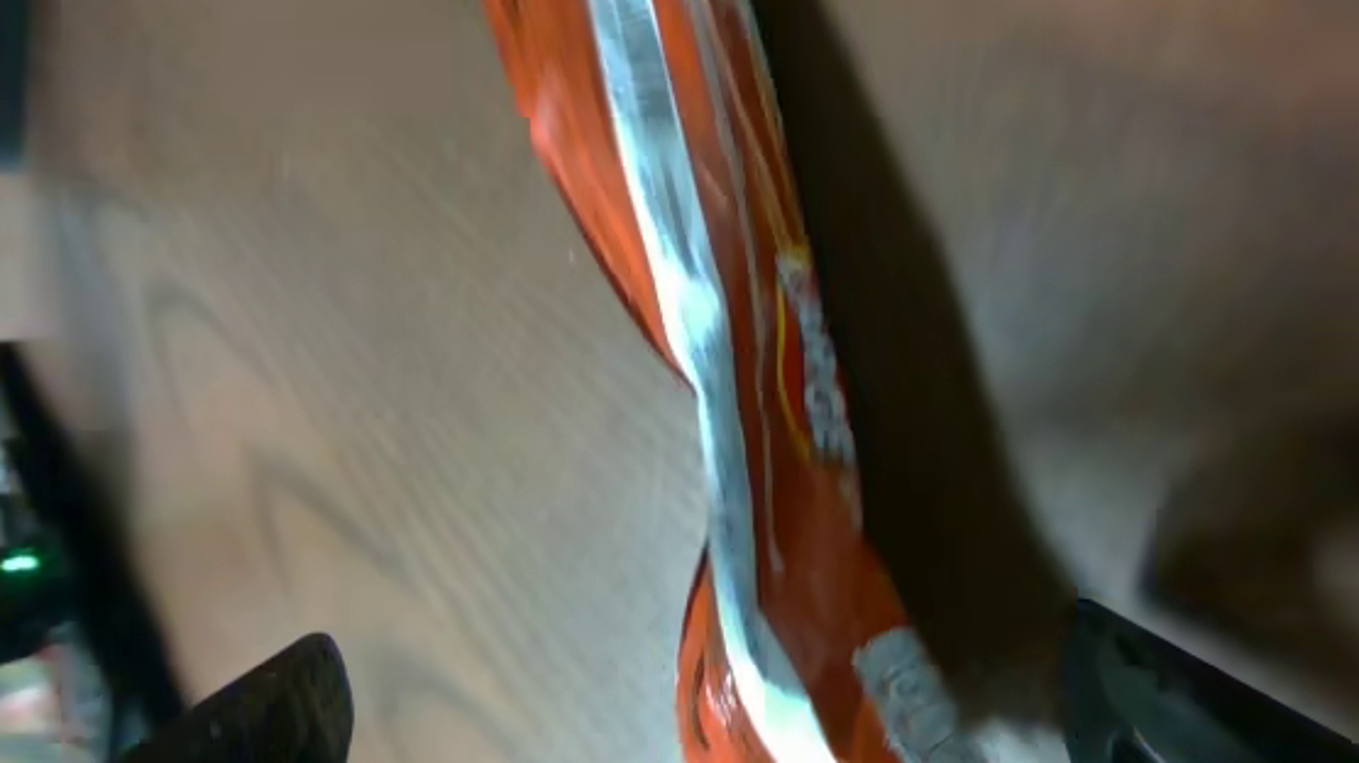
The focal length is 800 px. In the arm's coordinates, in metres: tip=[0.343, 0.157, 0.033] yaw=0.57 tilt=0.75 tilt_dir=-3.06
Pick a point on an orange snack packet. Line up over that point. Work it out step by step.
Orange snack packet: pixel (829, 751)
Where the gripper would land: (715, 668)
Gap right in the picture ≈ 0.014 m
Gap up in the picture ≈ -0.008 m
Picture right, in the arm's axes = (cos(yaw), sin(yaw)) = (cos(0.57), sin(0.57)) = (0.842, 0.540)
Picture up, in the arm's axes = (-sin(yaw), cos(yaw)) = (-0.540, 0.842)
Move = gap right × picture right + gap up × picture up = 0.014 × (0.842, 0.540) + (-0.008) × (-0.540, 0.842) = (0.016, 0.001) m
New position = tip + move = (0.343, 0.157) + (0.016, 0.001) = (0.359, 0.158) m
Distance to move = √(0.016² + 0.001²) = 0.016 m
Lined up before moving (within 0.02 m)? 0.016 < 0.02, so yes
